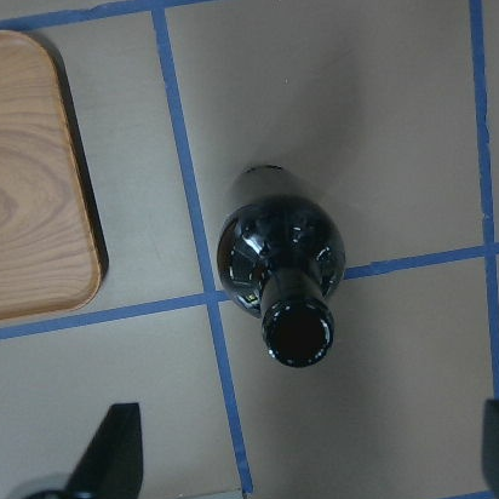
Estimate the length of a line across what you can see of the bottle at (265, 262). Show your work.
Physical size ≈ 7.1 cm
Endpoints: (216, 255), (342, 275)
Apparent size = √((342 − 216)² + (275 − 255)²) = 128 px
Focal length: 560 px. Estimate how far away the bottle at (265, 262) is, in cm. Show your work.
Depth = focal length × physical size ÷ apparent size = 560 × 7.1 ÷ 128 = 31.1 cm
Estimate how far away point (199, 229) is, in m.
0.465
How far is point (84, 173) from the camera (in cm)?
44.9
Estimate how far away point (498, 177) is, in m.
0.468
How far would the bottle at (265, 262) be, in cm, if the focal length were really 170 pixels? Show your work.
Depth = focal length × physical size ÷ apparent size = 170 × 7.1 ÷ 128 = 9.4 cm
